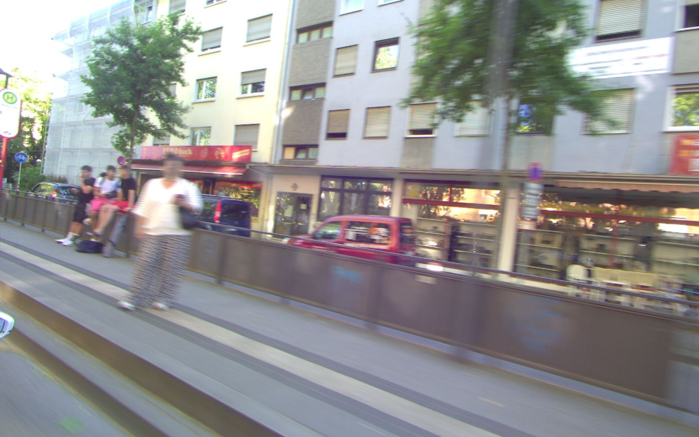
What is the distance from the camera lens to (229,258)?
18.9ft

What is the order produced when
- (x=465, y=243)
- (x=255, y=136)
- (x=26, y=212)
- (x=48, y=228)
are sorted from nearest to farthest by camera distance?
1. (x=48, y=228)
2. (x=26, y=212)
3. (x=465, y=243)
4. (x=255, y=136)

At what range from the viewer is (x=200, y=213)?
409 centimetres

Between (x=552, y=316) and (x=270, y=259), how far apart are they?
12.0 feet

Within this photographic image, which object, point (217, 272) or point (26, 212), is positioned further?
point (26, 212)

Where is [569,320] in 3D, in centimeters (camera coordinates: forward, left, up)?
(337, -205, -83)

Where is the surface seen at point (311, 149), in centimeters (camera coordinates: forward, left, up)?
(1695, 185, 358)

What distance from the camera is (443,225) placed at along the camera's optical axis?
14.0m

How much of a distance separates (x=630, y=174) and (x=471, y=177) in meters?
4.42

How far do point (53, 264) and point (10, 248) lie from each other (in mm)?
1754

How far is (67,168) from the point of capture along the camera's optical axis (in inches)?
1169

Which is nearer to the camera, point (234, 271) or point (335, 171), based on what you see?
point (234, 271)

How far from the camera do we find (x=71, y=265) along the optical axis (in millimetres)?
5834

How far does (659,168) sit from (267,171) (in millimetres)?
14825

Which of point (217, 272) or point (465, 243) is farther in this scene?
point (465, 243)

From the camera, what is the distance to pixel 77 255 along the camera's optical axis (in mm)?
6856

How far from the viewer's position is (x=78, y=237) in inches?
315

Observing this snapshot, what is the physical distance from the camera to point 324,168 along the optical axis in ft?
47.3

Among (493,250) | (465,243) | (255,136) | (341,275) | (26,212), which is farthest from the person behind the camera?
(255,136)

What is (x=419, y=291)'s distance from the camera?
4119 mm

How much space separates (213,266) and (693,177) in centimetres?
1098

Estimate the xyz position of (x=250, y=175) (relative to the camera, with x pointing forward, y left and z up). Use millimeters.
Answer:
(18680, 5218, 2637)

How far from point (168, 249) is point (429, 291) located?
9.61 feet
